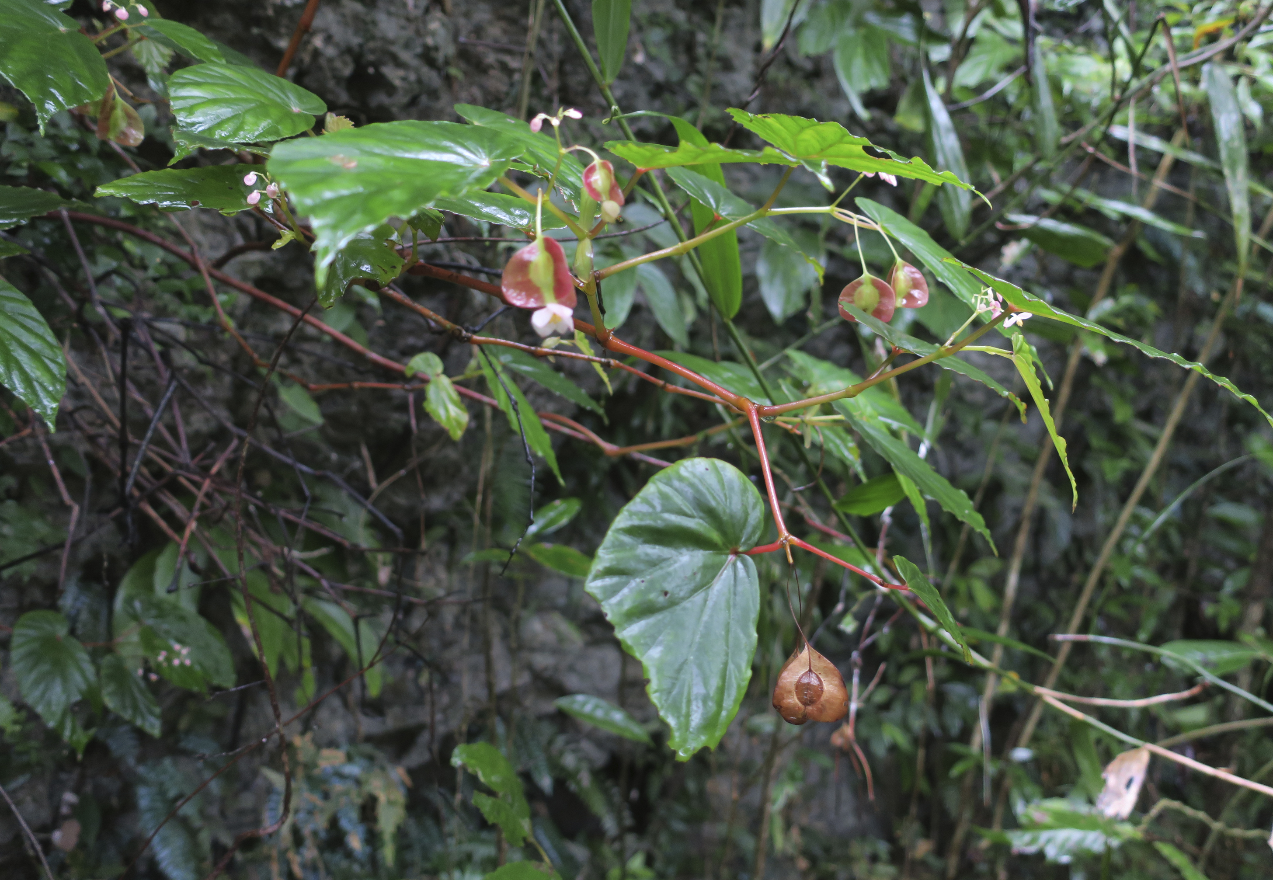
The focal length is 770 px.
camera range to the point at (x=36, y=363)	11.5 in
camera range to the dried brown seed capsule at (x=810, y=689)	9.0 in
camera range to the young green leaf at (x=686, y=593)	9.3 in
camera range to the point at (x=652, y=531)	9.6 in
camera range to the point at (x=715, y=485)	9.9 in
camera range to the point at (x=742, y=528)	9.8 in
